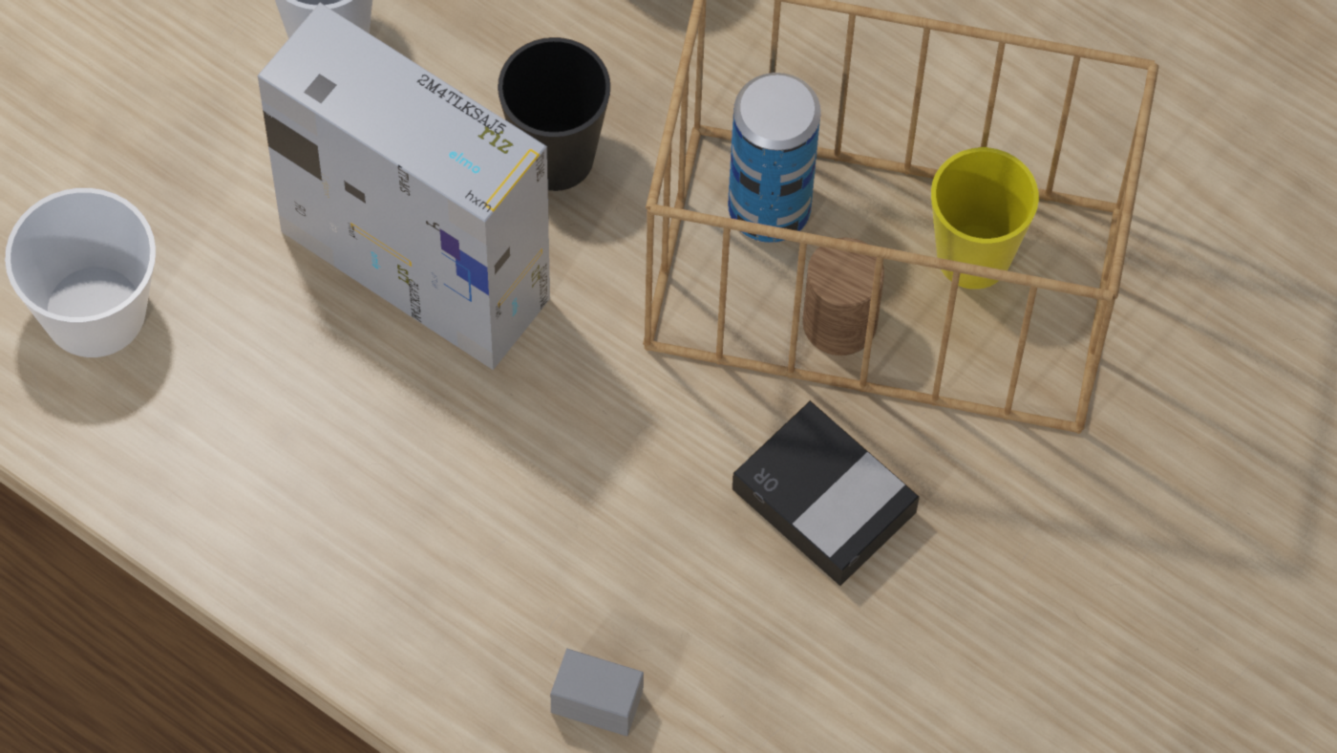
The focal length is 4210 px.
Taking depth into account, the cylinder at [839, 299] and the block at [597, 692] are 0.3 metres apart.
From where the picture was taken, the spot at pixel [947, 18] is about 2.7 metres away.
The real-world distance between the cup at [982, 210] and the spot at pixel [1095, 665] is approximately 0.3 metres.
